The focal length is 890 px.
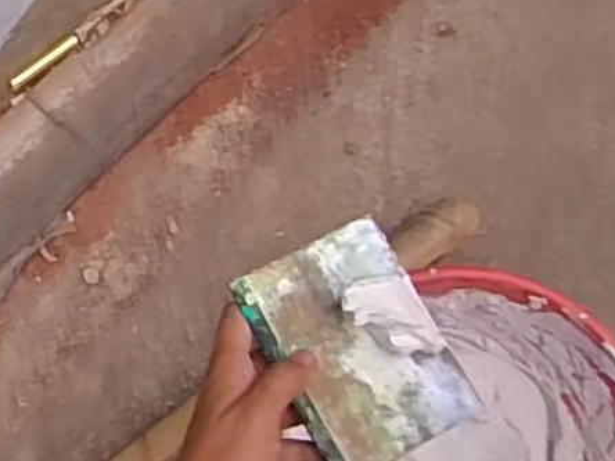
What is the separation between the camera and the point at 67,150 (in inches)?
24.12

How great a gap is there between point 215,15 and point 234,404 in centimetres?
34.6

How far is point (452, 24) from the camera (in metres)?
0.759

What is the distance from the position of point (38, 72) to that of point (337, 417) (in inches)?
13.15

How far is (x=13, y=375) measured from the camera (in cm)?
63.3

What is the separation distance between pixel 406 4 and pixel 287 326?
0.375m

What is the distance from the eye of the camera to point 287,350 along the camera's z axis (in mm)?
465

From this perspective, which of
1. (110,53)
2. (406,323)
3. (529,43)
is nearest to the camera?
(406,323)

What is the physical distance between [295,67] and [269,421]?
37.0 cm

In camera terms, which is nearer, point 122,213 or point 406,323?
point 406,323

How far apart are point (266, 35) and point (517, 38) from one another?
205 mm

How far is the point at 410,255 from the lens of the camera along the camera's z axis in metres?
0.659

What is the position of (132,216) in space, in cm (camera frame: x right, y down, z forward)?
(-13.4, -1.1, 67.2)

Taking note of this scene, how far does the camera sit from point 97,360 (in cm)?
64.8

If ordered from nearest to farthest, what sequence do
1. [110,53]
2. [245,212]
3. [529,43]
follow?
1. [110,53]
2. [245,212]
3. [529,43]

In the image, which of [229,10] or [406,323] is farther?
[229,10]

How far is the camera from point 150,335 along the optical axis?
65.9 centimetres

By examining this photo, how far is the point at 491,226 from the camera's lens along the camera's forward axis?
2.413 ft

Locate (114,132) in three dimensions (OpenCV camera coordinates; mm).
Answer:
(-140, -72, 639)

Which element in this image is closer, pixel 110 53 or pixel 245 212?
pixel 110 53

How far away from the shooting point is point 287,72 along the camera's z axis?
718 mm

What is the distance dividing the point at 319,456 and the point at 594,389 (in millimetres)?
281

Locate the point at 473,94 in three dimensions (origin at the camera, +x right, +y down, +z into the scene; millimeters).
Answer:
(129, -108, 754)
